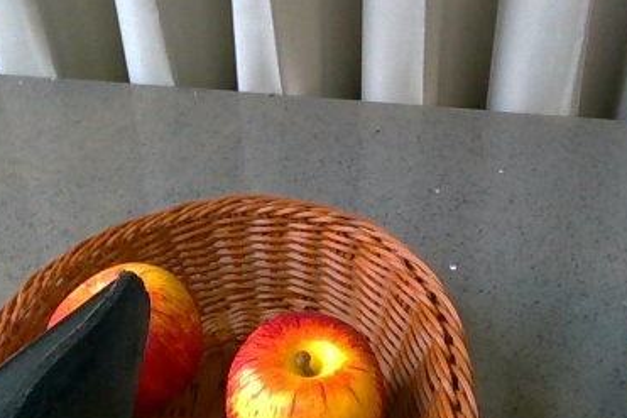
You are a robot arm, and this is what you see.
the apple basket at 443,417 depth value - 28.5 centimetres
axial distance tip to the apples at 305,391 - 11.5 centimetres
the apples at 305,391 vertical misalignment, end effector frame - Down: 15.5 centimetres
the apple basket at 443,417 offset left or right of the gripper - Right: 2.9 centimetres
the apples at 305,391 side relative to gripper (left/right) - Left
